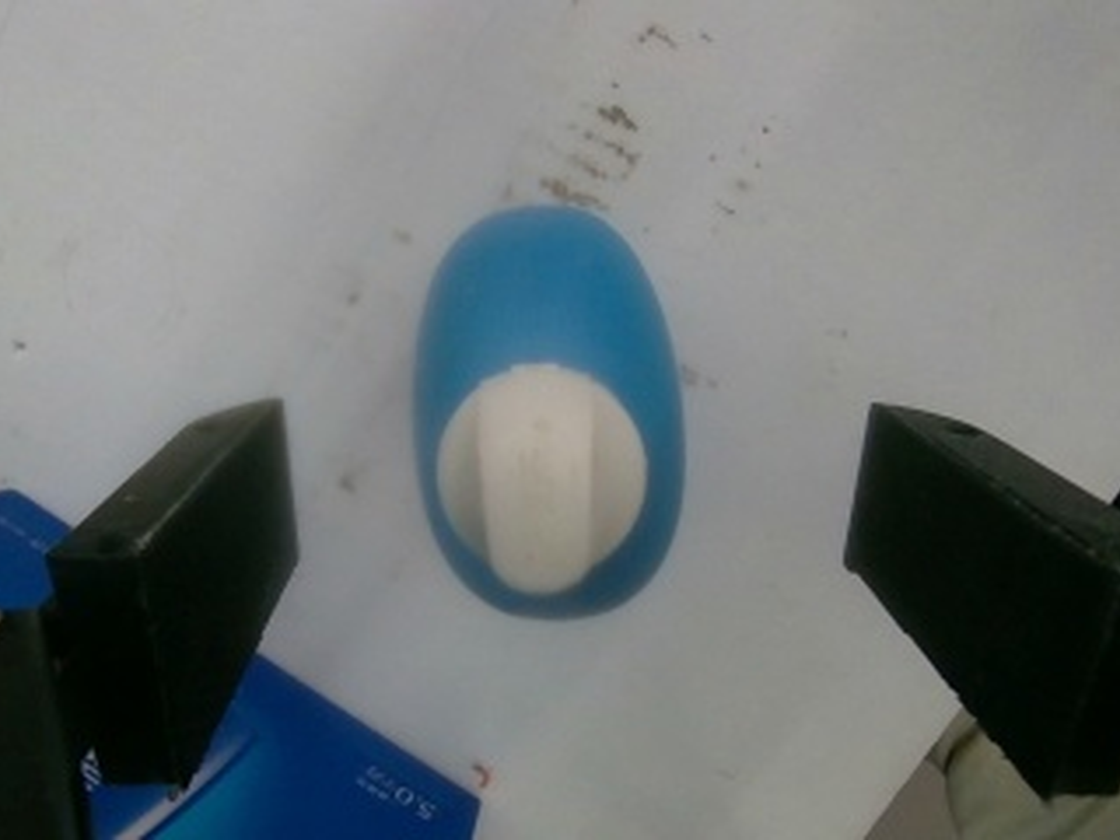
the depth move for the white cap at column 540, row 470 to reach the blue cardboard box at column 302, row 775, relative to the camera, is farther
Relative to the white cap at column 540, row 470, the blue cardboard box at column 302, row 775 is on the left in the image.
The way the white cap at column 540, row 470 must go, vertically in the frame, to land at the blue cardboard box at column 302, row 775 is down.
